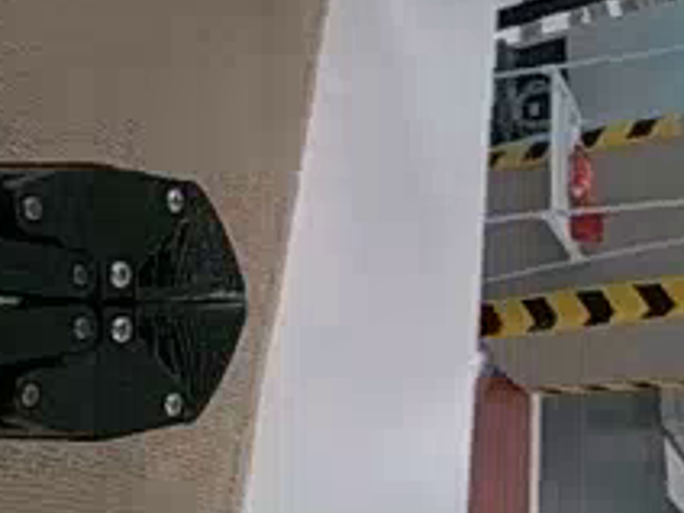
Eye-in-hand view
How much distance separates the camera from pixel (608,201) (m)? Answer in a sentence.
Pixel (608,201) appears at a camera distance of 2.255 m.

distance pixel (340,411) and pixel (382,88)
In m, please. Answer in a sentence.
The distance separating pixel (340,411) and pixel (382,88) is roughly 0.197 m.

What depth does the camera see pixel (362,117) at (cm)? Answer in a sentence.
Pixel (362,117) lies at roughly 40.9 cm from the camera.

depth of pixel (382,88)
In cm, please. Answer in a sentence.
Pixel (382,88) is at a depth of 43.1 cm.

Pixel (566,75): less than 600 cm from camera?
yes

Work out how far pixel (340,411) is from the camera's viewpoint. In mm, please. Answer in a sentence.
Pixel (340,411) lies at roughly 351 mm from the camera.

